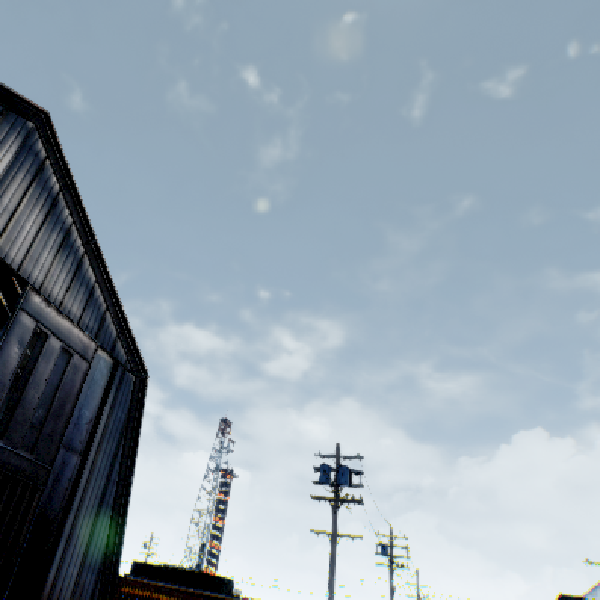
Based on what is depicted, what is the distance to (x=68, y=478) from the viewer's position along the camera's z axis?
61.0ft

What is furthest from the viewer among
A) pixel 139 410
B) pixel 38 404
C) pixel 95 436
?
pixel 139 410

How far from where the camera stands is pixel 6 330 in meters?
15.7

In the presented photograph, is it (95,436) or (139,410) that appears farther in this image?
(139,410)

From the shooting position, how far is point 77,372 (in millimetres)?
19183

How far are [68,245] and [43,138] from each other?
447cm

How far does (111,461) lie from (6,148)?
14.0 metres

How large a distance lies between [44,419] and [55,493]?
2967 mm

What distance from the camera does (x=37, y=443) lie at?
16.9 m

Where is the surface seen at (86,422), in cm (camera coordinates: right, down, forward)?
(-917, 521, 1976)

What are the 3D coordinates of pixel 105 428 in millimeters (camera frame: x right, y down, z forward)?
(-8839, 5751, 20920)

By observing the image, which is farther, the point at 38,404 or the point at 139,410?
the point at 139,410

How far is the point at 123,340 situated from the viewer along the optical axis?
22.5m

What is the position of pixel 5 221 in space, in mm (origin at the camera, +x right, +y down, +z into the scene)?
(-10802, -2873, 16140)

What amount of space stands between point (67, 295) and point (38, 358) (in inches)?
121

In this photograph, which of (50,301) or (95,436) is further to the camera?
(95,436)

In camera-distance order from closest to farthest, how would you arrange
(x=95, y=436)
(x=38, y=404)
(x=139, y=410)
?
(x=38, y=404)
(x=95, y=436)
(x=139, y=410)

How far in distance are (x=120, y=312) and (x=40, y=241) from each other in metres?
5.57

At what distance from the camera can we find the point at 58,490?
18.0 meters

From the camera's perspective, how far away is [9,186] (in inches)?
646

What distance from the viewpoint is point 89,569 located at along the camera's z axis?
64.1ft

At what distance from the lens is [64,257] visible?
19.0m

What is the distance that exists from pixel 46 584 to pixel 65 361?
321 inches
